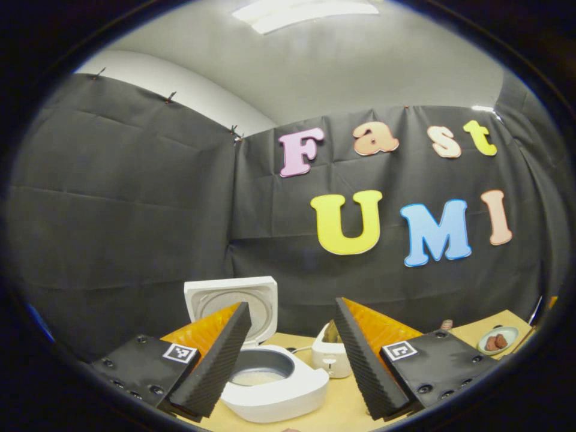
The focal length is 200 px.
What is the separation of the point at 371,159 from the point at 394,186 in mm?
203

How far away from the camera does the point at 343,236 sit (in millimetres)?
869

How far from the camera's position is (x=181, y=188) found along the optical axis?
915 mm

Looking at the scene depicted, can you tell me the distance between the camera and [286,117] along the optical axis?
2871mm

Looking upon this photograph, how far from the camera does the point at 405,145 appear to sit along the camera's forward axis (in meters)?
0.806

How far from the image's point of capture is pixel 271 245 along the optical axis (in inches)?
40.57

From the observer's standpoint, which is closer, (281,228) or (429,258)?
(429,258)

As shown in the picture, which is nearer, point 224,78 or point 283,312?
point 283,312

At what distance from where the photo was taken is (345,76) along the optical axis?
1686mm

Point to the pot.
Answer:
[258, 375]

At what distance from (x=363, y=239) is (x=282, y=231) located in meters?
0.426

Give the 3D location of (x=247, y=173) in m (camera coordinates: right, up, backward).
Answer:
(-0.278, 0.334, -1.264)

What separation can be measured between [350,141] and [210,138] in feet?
3.016

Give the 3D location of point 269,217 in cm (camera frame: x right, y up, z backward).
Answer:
(-10.8, -1.0, -108.3)

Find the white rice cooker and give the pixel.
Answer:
(288,393)

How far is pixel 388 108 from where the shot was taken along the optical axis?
2.906 feet

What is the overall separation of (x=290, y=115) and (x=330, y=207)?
2.653 meters

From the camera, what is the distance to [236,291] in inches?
17.65

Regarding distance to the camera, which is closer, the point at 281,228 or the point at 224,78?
the point at 281,228
